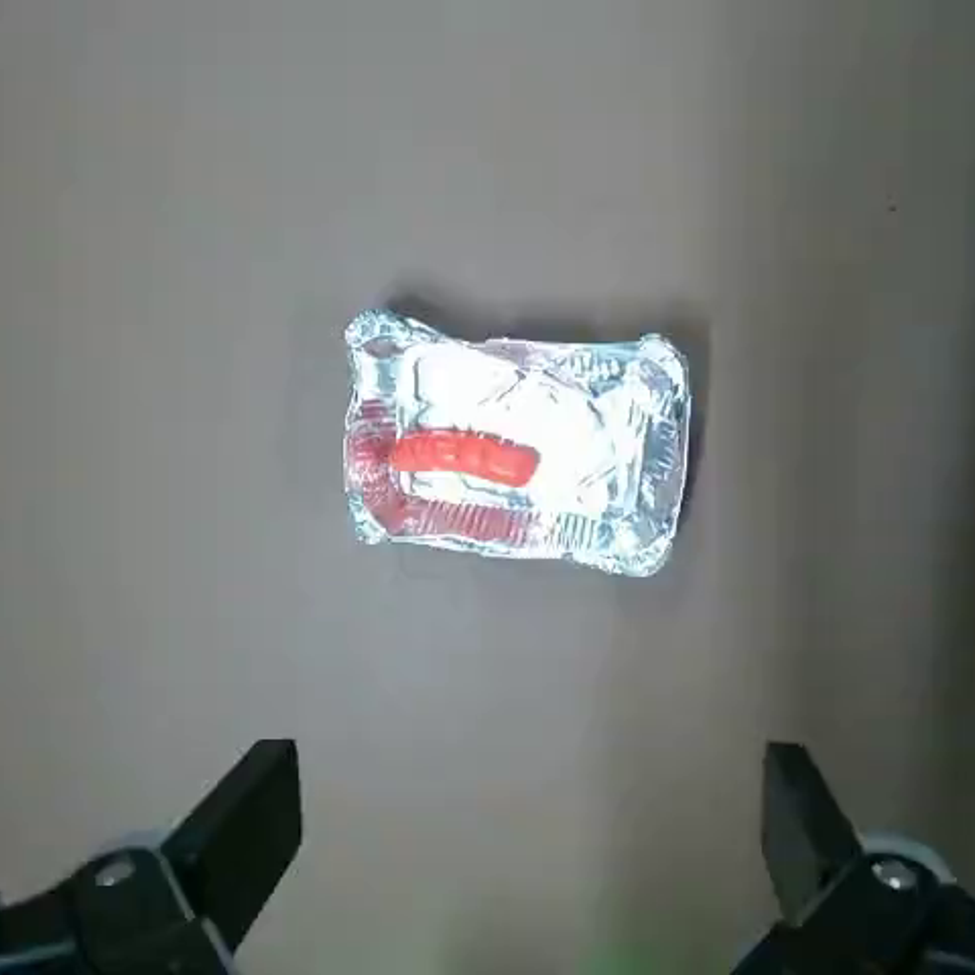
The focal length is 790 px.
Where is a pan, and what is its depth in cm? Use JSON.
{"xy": [606, 456], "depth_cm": 54.2}
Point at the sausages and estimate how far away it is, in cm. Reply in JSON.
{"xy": [464, 456], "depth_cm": 54.5}
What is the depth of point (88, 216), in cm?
54.3
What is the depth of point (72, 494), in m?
0.58
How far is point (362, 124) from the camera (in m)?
0.52
